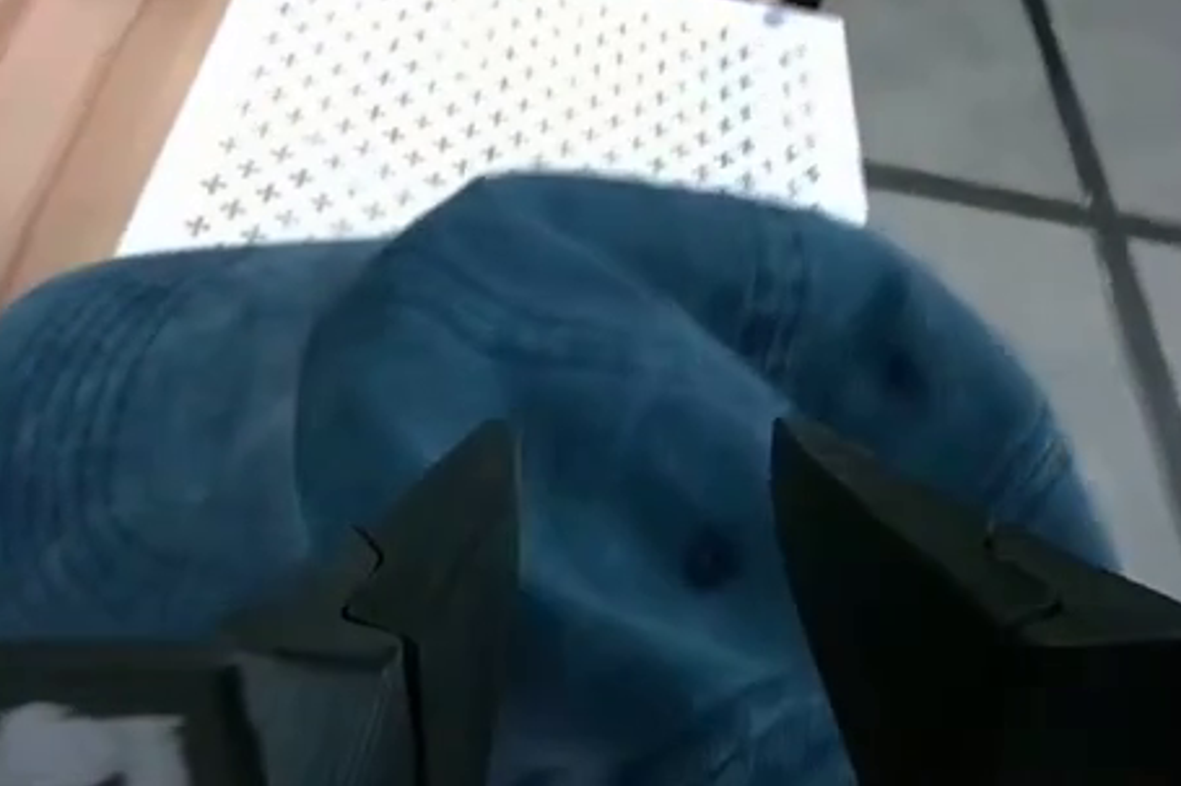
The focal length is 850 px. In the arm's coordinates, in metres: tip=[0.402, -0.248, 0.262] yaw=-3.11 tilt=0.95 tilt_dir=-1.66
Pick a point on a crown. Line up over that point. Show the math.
Crown: at (642, 455)
Spot straight below the gripper: (500, 734)
Offset right in the picture ≈ 0.011 m
Offset up in the picture ≈ 0.027 m
Picture right, in the arm's axes = (cos(yaw), sin(yaw)) = (cos(-3.11), sin(-3.11)) = (-1.000, -0.032)
Picture up, in the arm's axes = (-sin(yaw), cos(yaw)) = (0.032, -1.000)
Move = offset right · picture right + offset up · picture up = 0.011 · (-1.000, -0.032) + 0.027 · (0.032, -1.000) = (-0.010, -0.027) m
New position = tip + move = (0.402, -0.248) + (-0.010, -0.027) = (0.392, -0.275) m
Distance to move = √((-0.010)² + (-0.027)²) = 0.029 m
Already lined up (within 0.02 m)? 0.029 ≥ 0.02, so no
